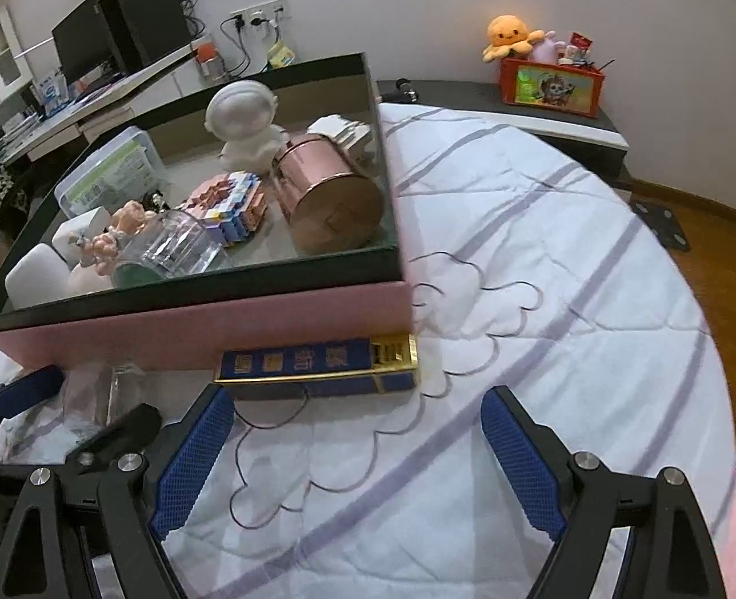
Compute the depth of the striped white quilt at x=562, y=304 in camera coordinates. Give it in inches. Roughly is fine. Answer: 6
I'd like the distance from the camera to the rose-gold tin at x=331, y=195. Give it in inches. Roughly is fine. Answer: 6
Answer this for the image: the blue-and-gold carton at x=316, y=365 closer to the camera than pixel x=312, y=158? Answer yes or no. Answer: yes
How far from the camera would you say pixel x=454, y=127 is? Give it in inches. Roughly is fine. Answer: 9
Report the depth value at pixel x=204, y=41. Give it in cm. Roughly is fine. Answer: 99
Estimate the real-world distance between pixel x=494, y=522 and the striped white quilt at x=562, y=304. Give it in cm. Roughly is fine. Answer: 10
